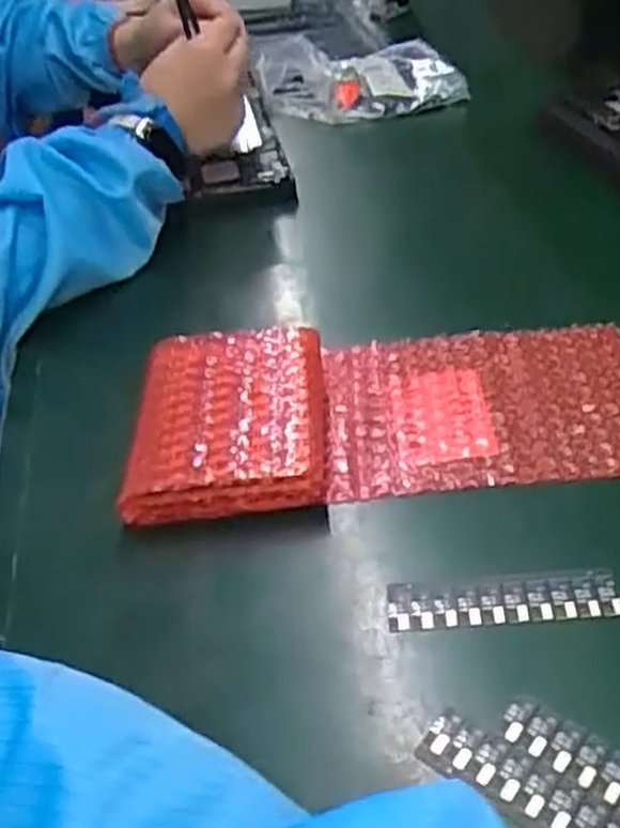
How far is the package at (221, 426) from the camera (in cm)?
44.9
